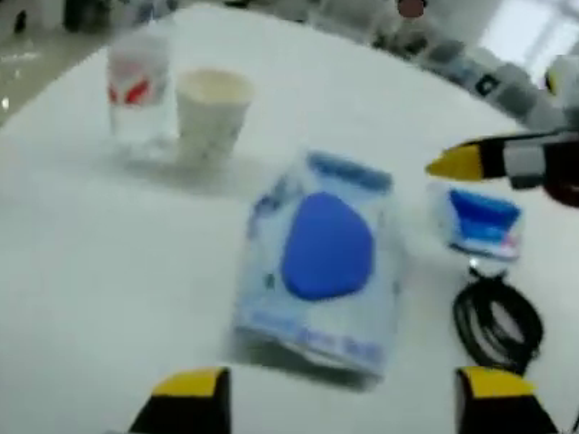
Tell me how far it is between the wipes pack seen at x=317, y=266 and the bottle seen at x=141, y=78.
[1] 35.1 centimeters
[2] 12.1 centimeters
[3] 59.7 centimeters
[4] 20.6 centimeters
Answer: [4] 20.6 centimeters
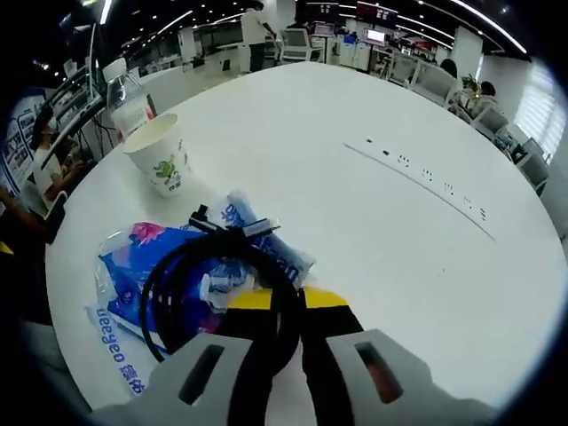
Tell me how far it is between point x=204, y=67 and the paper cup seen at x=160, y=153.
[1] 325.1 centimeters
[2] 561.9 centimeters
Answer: [2] 561.9 centimeters
